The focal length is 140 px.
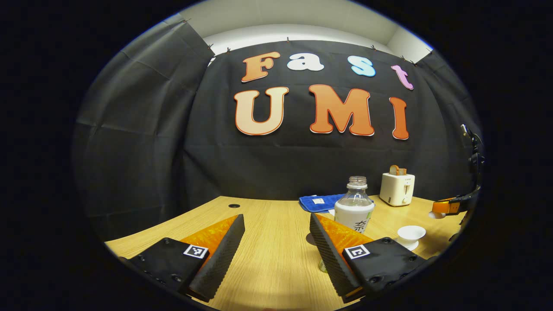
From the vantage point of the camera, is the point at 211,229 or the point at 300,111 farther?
the point at 300,111

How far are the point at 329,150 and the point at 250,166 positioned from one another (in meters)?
0.425

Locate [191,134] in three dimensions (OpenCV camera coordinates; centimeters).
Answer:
(-56.1, -17.9, 77.9)

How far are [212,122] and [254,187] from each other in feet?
1.734

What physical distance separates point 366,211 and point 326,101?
69.1 centimetres

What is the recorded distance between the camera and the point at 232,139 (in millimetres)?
743

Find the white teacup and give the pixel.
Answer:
[410, 236]

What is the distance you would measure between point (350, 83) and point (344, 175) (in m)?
0.654

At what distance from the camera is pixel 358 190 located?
0.547ft

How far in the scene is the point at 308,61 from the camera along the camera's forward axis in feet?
2.303

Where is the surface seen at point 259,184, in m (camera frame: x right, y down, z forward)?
(-0.093, 0.154, 0.719)

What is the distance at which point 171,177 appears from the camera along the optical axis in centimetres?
67.7

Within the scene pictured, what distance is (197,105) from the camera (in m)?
0.788

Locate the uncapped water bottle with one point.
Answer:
[354, 207]

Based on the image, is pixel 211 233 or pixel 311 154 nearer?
pixel 211 233

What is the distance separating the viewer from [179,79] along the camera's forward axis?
0.651m

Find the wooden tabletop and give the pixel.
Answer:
[276, 258]

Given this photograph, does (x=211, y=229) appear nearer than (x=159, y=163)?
Yes

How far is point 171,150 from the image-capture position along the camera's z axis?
0.682 metres

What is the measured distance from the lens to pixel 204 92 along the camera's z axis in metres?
0.791
